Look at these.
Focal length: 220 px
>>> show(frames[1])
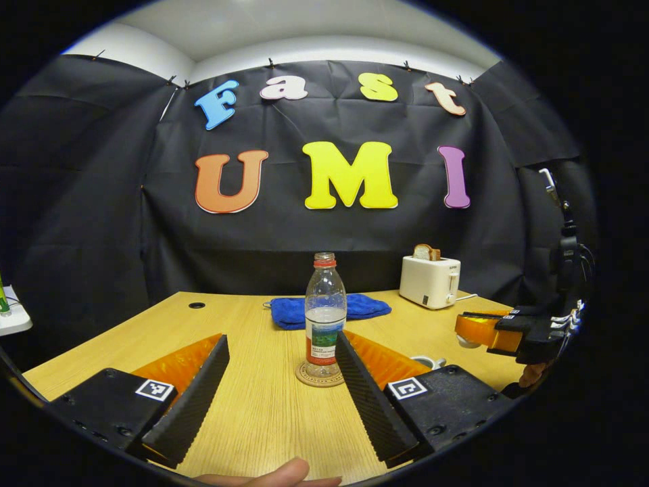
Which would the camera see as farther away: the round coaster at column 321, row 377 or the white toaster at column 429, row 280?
The white toaster.
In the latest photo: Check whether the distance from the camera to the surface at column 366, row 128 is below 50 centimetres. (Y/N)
N.
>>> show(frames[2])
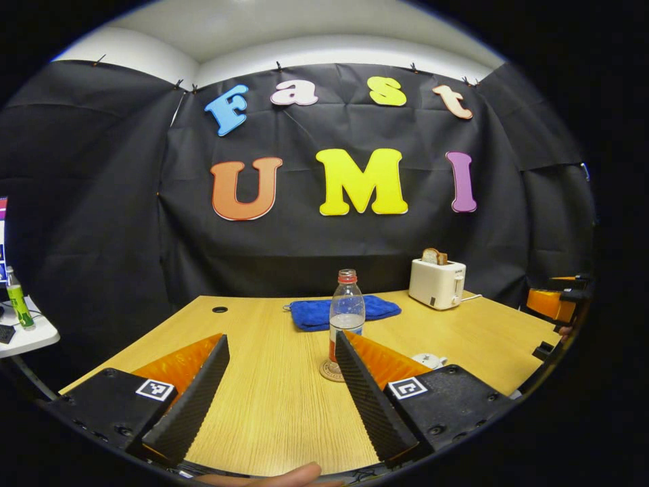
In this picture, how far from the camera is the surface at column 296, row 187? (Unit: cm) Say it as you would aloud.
Seventy-eight centimetres.
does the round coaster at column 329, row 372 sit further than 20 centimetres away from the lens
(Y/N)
Y.
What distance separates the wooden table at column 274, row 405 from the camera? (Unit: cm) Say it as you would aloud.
Twenty-three centimetres.
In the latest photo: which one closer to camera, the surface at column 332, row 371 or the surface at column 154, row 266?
The surface at column 332, row 371.
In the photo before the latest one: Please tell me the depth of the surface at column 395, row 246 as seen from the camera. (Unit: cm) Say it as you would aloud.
Seventy-seven centimetres.
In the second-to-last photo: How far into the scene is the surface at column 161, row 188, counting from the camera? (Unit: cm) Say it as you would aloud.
Sixty-six centimetres.
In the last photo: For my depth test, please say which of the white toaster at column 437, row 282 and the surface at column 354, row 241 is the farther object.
The surface at column 354, row 241.
